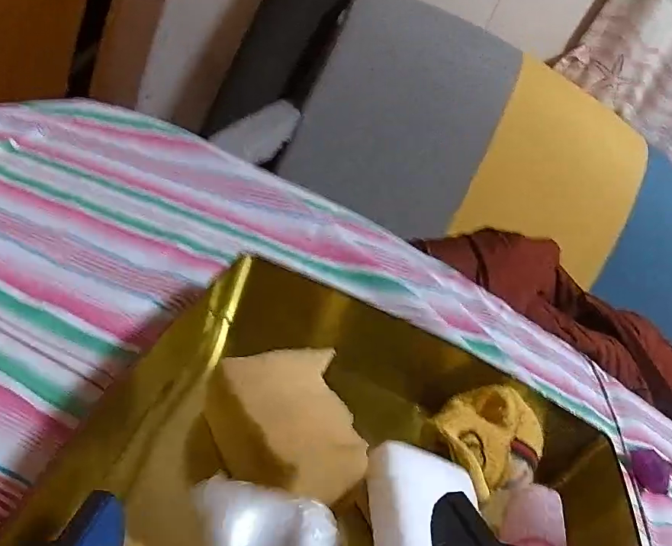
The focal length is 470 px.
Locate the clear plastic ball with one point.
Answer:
[269, 539]

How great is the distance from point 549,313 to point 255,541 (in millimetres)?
577

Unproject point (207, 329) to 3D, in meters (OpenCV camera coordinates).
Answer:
(-0.070, 0.030, 0.247)

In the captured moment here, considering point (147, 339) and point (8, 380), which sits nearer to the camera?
point (8, 380)

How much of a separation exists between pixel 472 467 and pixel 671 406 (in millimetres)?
600

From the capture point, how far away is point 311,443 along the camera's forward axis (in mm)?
172

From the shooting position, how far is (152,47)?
1172mm

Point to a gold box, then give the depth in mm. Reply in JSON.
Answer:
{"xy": [279, 306], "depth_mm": 276}

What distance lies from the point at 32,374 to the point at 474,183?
919 millimetres

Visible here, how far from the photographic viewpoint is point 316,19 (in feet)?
3.186

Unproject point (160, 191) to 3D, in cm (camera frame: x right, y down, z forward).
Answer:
(-15.2, -7.6, 39.2)

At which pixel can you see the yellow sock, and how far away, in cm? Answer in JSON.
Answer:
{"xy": [492, 424], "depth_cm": 23.7}

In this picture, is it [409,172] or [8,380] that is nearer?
[8,380]

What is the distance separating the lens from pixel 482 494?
0.708 ft

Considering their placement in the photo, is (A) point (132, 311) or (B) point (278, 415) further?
(A) point (132, 311)

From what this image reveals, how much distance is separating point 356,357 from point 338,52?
0.824 m

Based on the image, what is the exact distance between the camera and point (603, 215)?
95.5 centimetres

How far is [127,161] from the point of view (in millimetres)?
422

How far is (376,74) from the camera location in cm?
92.5

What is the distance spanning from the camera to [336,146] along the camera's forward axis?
0.964 m

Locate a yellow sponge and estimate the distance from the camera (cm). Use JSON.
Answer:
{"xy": [287, 419], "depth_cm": 17.8}
